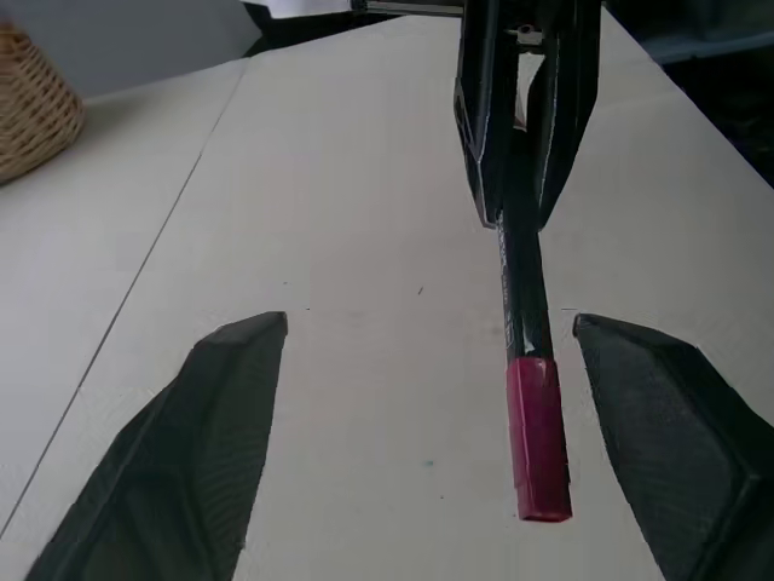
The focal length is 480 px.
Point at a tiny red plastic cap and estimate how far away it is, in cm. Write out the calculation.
Location: (537, 439)
Edges: (530, 356), (545, 520)
Size in pixels = √((545 − 530)² + (520 − 356)²) = 165 px
True size ≈ 3.3 cm
Distance from the camera = focal length × true size ÷ size in pixels = 480 × 3.3 ÷ 165 = 9.6 cm
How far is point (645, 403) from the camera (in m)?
0.076
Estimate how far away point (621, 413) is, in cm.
8.3
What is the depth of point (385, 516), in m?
0.164
